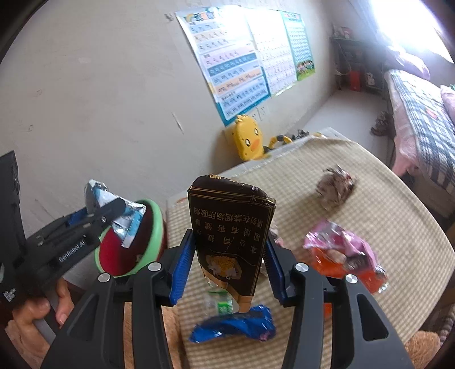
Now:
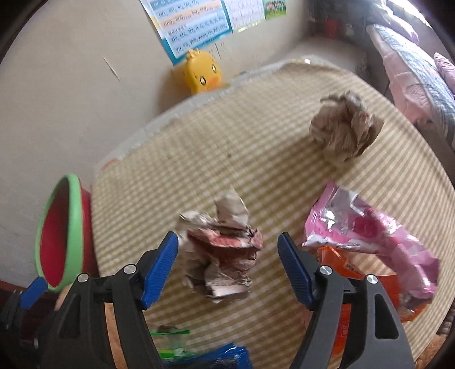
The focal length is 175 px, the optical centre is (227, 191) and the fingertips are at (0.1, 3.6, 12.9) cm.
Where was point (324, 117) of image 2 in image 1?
[323, 182]
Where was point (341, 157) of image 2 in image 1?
[330, 205]
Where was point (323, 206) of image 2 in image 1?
[317, 231]
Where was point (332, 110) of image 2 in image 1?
[327, 177]
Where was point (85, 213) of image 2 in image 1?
[164, 229]
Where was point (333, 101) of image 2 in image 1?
[328, 172]
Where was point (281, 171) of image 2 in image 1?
[297, 213]
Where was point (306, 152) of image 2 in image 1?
[312, 203]
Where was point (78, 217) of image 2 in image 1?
[159, 231]
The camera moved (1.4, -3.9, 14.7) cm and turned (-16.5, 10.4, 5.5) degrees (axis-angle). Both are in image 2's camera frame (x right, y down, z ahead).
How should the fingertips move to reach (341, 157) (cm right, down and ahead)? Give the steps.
Match in image 1: (330, 205)
Lens distortion: large, but it has little effect on this depth
With the camera's turn undone = (330, 205) rotated by (16.5, -10.4, -5.5) degrees = (291, 147)
Parallax in x = 291 - 341 = -50 px
Pixels from centre = 291 - 227 = 64 px
Depth = (focal length · move right - pixels from centre · move ahead) / parallax = (175 · 1.4 - 64 · 14.7) / (-50) = (245 - 940.8) / (-50) = -695.8 / (-50) = 13.9 cm
Right of the camera ≈ 10.8 cm
Down from the camera ≈ -3.2 cm
Offset = (right, down, depth) - fingertips = (10.8, -3.2, 13.9) - (0.1, 3.6, 12.9) = (10.7, -6.8, 1.0) cm
Between the fingers? no
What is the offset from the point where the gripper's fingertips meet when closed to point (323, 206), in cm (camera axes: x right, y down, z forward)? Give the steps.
Match in image 1: (317, 231)
Lens distortion: too large to triangulate
Depth ≈ 14.1 cm
Right of the camera ≈ 8.7 cm
Down from the camera ≈ 1.3 cm
Offset = (right, down, depth) - fingertips = (8.7, 1.3, 14.1) - (0.1, 3.6, 12.9) = (8.6, -2.3, 1.2) cm
Between the fingers? no
